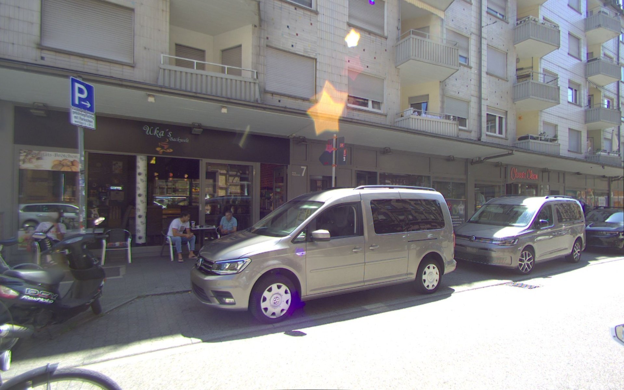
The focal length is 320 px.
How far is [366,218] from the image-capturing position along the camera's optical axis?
5.54 m

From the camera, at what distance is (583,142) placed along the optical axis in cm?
2015

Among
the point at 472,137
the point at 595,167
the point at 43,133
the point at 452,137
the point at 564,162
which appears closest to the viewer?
the point at 43,133

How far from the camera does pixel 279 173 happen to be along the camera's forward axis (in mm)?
12335

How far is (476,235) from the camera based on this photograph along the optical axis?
8.00 metres

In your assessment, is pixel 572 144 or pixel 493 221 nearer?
pixel 493 221

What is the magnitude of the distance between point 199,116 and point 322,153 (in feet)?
13.8

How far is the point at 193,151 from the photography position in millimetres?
8724

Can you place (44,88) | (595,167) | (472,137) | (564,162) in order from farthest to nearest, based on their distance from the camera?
(595,167) > (564,162) > (472,137) > (44,88)

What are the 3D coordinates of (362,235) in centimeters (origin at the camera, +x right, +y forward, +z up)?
(75, 497, -57)

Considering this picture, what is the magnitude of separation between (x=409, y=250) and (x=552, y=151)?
1509 centimetres

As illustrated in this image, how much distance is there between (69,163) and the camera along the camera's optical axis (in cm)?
739

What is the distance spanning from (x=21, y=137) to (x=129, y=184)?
18.2 feet

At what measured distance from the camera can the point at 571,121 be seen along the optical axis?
1935 centimetres

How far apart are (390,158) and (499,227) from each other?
5287mm

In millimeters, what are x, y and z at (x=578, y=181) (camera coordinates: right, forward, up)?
(17000, 20641, 1003)

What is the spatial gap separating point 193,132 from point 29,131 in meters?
3.45

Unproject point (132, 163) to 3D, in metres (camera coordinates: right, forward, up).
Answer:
(-7.07, 12.46, 1.27)

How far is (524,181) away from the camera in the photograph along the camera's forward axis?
18.3m

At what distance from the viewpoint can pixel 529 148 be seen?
46.1 feet

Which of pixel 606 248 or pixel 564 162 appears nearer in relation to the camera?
pixel 606 248

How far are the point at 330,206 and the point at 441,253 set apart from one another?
238 cm

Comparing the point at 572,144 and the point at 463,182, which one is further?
the point at 572,144
